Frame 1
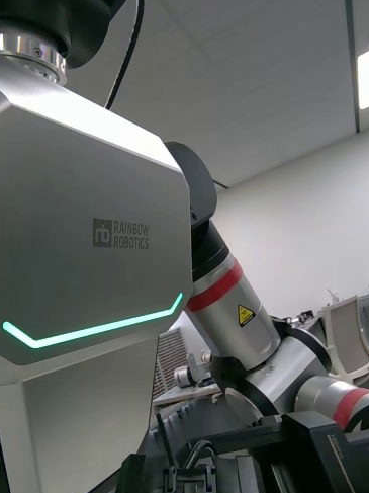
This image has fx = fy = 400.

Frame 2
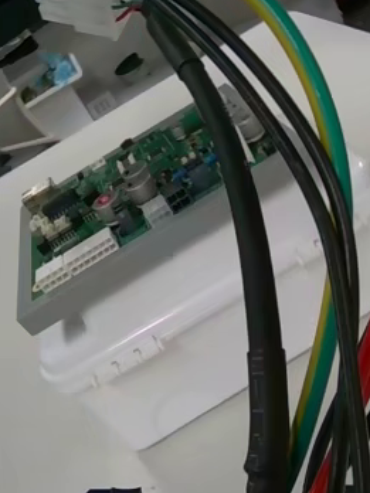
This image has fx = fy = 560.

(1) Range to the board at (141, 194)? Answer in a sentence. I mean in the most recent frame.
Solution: I'd say 0.36 m.
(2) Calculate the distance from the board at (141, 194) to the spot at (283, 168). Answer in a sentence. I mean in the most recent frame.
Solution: My estimate is 0.09 m.
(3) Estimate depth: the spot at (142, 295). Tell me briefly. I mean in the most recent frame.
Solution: 0.34 m.
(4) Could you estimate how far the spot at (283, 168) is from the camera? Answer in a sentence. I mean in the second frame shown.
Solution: The camera is 0.33 m from the spot at (283, 168).
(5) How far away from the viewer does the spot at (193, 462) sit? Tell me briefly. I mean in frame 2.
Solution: 0.38 m, roughly.
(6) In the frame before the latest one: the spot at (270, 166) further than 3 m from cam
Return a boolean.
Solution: True
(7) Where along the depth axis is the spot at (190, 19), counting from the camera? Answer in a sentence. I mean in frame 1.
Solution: That's 2.77 m.
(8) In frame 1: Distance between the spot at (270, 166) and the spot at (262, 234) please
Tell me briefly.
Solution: Approximately 0.94 m.
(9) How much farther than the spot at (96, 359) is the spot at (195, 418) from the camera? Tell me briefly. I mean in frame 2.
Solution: Just about 0.06 m.
